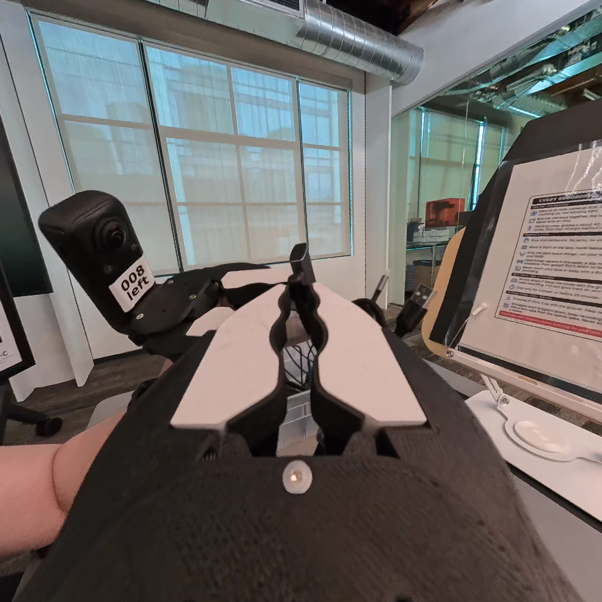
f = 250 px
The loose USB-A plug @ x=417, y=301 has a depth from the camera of 16 centimeters.
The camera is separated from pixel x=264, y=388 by 7 centimeters.
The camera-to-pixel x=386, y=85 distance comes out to 292 centimeters.
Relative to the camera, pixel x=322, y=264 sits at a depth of 341 centimeters.
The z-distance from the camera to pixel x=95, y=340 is 237 centimeters.
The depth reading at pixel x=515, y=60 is 261 centimeters.
